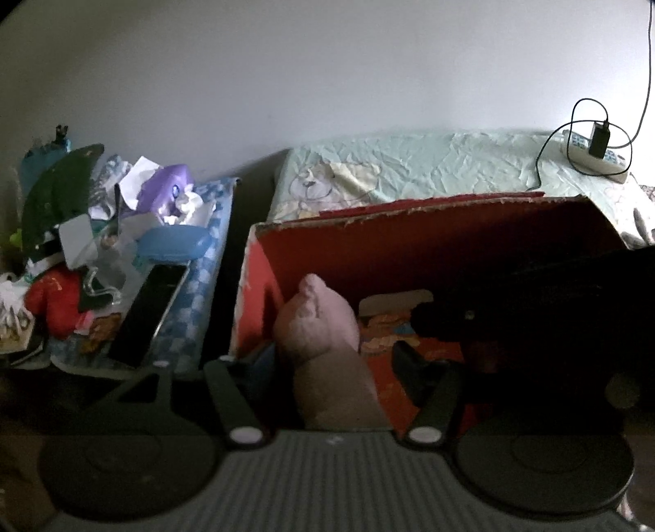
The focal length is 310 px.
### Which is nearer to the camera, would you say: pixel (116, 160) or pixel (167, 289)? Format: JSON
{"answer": "pixel (167, 289)"}

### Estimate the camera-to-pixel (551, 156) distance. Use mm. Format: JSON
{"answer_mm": 478}

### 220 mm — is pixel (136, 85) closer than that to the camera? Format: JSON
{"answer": false}

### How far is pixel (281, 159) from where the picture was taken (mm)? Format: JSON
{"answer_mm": 617}

